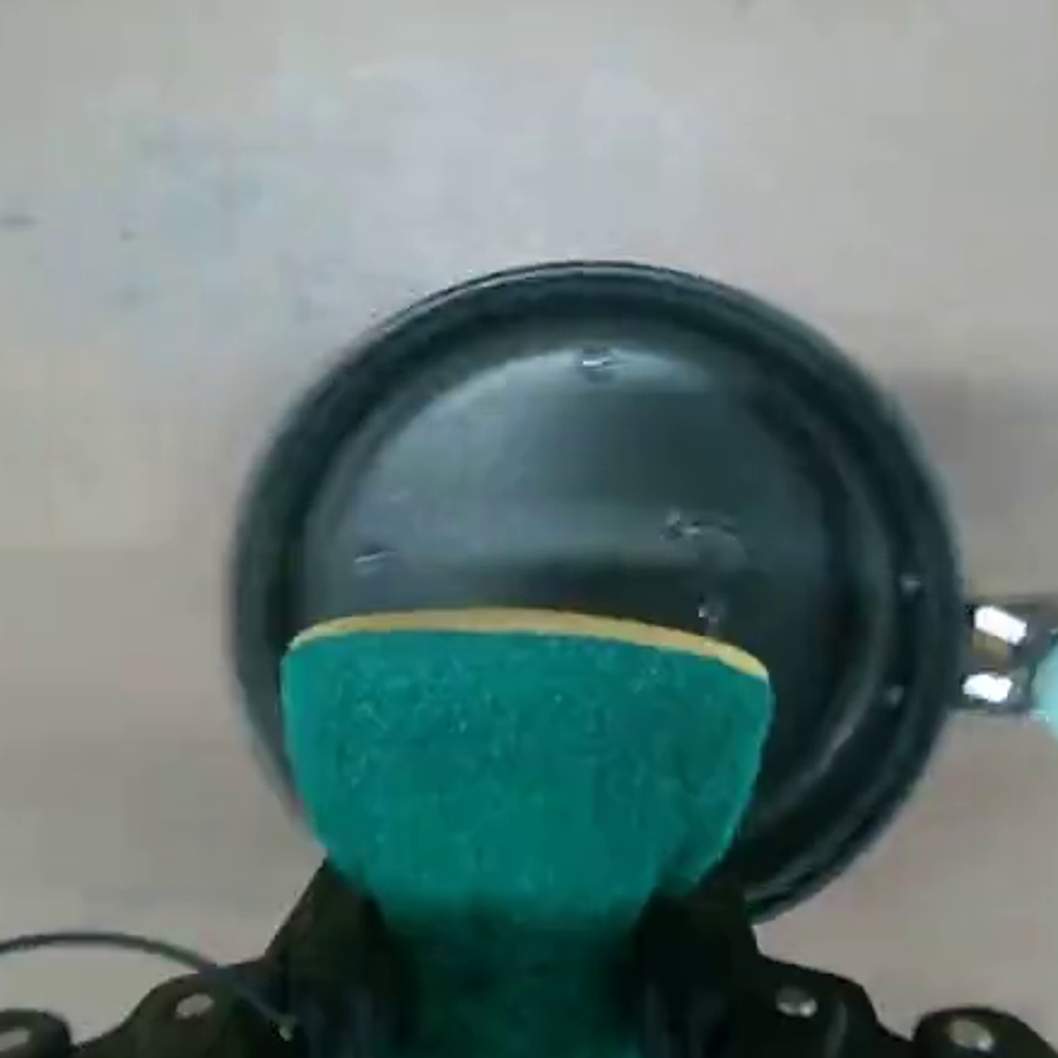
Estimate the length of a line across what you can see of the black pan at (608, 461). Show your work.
Actual size ≈ 15.9 cm
Edges: (259, 465), (958, 661)
Size in the image = √((958 - 259)² + (661 - 465)²) = 726 px
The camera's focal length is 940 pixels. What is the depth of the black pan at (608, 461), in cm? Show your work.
Distance from the camera = focal length × actual size / size in the image = 940 × 15.9 / 726 = 20.6 cm
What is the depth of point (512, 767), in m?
0.121
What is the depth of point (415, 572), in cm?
23.2
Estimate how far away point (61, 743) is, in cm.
25.5
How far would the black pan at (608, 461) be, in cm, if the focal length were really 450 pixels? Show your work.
Distance from the camera = focal length × actual size / size in the image = 450 × 15.9 / 726 = 9.9 cm
